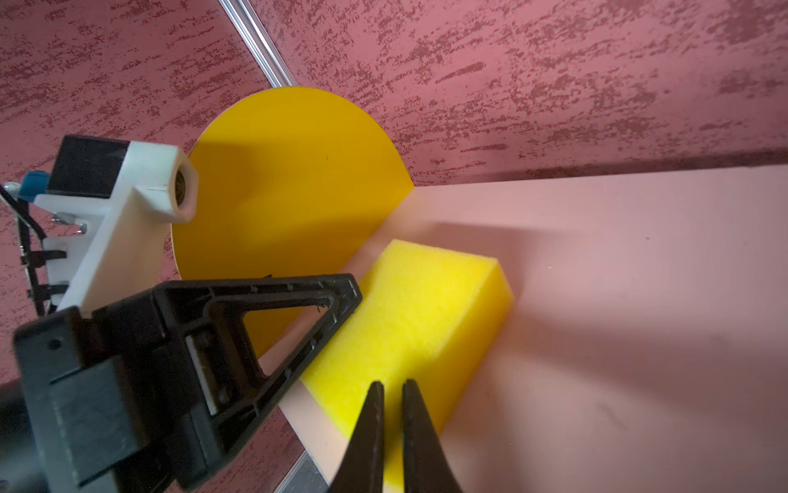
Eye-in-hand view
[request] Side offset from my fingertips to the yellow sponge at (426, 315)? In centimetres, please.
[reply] right: 1.7
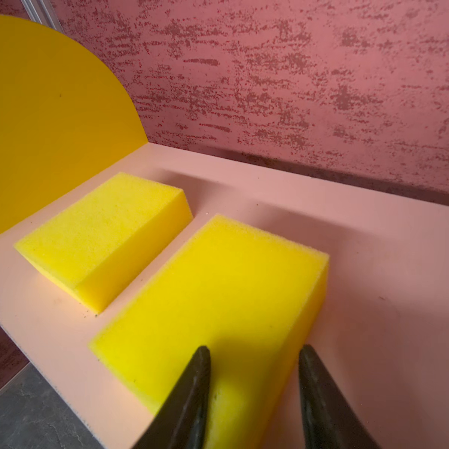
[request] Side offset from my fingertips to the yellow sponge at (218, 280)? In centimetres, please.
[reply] left: 1.3
